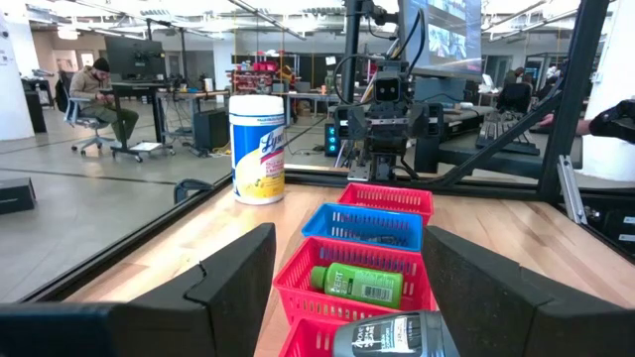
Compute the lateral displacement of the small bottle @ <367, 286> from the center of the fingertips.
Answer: The sideways correction needed to align the end effector with the small bottle @ <367, 286> is 3.9 cm to the right.
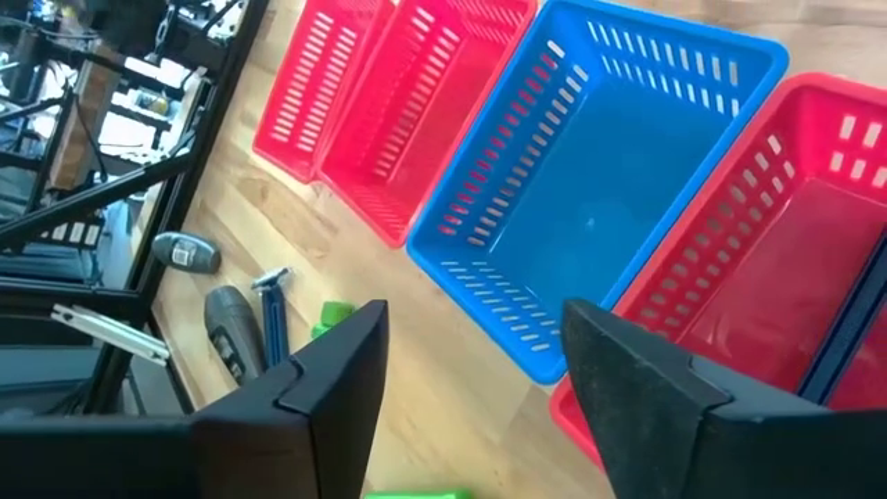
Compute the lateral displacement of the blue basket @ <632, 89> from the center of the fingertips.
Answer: The sideways correction needed to align the end effector with the blue basket @ <632, 89> is 9.3 cm to the right.
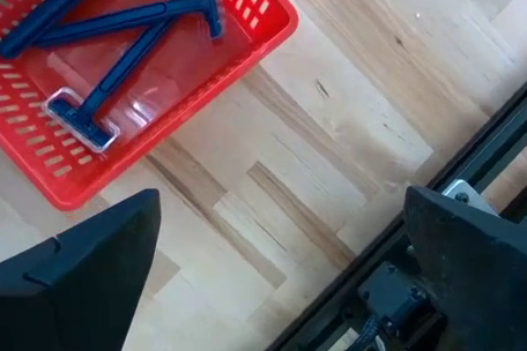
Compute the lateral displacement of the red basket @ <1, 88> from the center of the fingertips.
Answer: The sideways correction needed to align the end effector with the red basket @ <1, 88> is 14.8 cm to the left.
